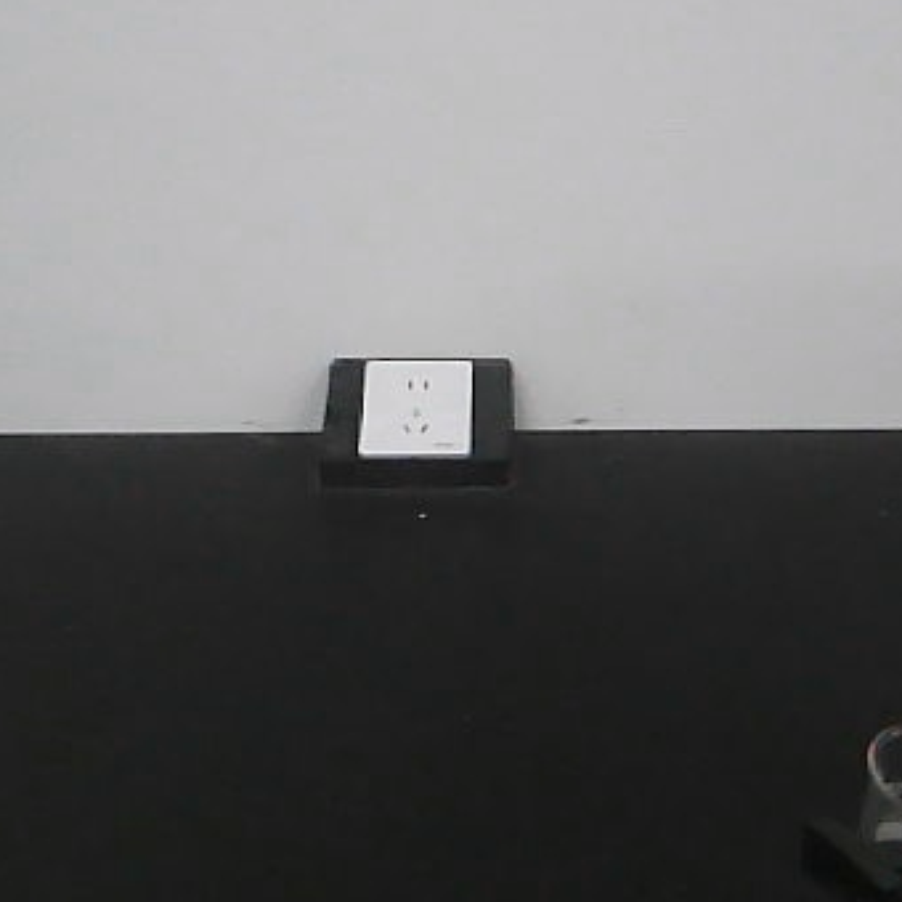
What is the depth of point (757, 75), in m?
0.974
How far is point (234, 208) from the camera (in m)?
1.007
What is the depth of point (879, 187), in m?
1.011
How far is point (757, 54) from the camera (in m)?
0.966
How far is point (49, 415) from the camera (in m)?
1.094
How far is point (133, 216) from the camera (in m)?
1.013
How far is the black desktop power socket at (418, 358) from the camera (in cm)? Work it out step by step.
Real size ≈ 14.9 cm
Opposite edges: (327, 362), (510, 354)
Size in pixels = √((510 - 327)² + (362 - 354)²) = 183 px
Focal length ≈ 1310 px
Distance from the camera = focal length · real size / size in pixels = 1310 · 14.9 / 183 = 106.7 cm
